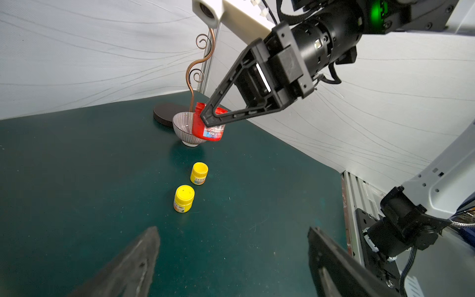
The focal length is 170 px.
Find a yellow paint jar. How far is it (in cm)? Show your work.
Pixel: (185, 192)
Edge pixels: (174, 197), (193, 200)
Apparent size = sqrt((193 - 174)^2 + (200 - 197)^2) = 19 px
Actual size ≈ 3.2 cm
Depth = focal length * actual size / apparent size = 170 * 3.2 / 19 = 28.6 cm
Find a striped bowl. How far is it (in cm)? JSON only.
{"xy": [183, 118], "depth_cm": 46.6}
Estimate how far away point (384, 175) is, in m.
0.594
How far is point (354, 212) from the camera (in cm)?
47.0
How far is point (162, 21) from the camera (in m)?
0.519
